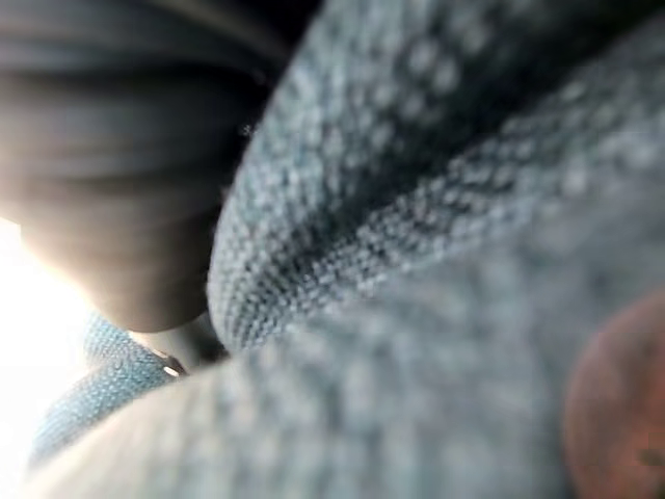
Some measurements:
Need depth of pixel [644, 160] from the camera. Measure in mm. 28 mm
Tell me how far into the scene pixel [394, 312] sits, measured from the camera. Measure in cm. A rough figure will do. 6 cm
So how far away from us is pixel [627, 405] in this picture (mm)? 45 mm
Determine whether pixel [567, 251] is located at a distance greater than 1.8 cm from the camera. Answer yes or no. yes
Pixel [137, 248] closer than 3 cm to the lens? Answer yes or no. no
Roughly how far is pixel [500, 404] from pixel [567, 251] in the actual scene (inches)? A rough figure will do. 1 in
